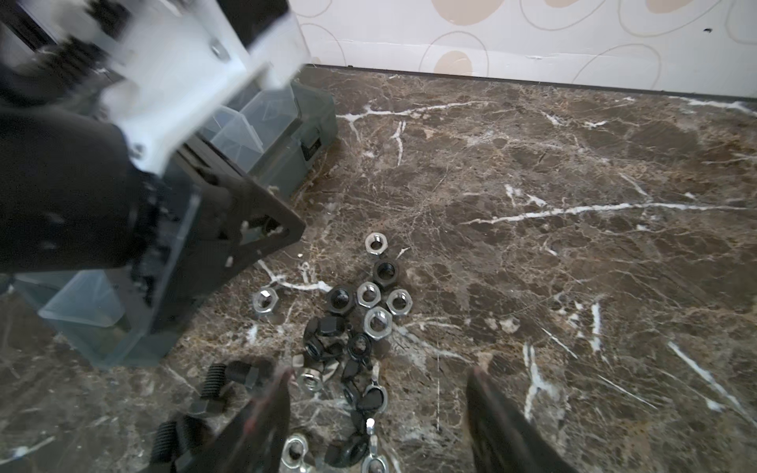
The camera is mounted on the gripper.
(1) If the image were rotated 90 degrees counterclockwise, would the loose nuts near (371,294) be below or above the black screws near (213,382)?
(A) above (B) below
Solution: A
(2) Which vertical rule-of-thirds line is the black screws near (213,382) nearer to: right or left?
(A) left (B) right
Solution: A
